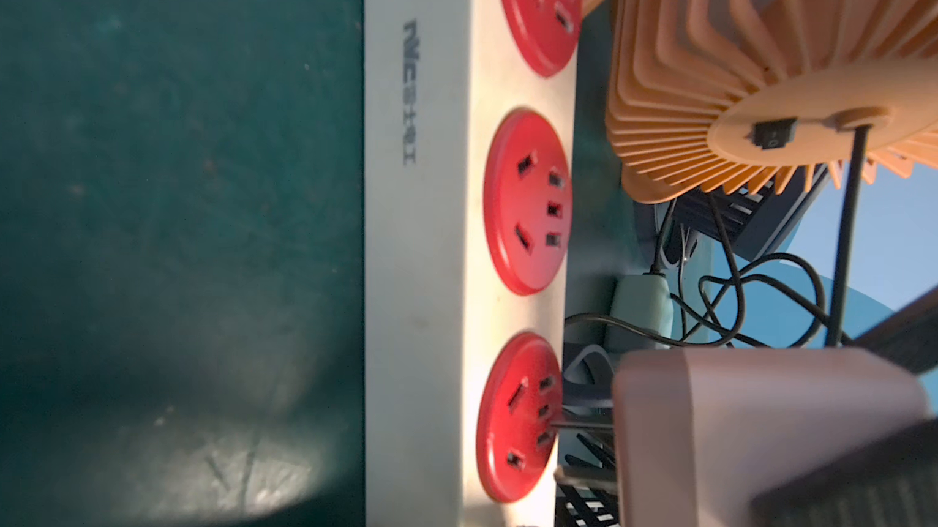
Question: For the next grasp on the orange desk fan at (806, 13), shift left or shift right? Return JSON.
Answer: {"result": "right"}

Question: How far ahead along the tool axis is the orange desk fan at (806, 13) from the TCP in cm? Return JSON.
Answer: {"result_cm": 4.1}

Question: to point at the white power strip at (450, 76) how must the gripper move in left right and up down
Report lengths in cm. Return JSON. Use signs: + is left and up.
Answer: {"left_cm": 0.0, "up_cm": 8.6}

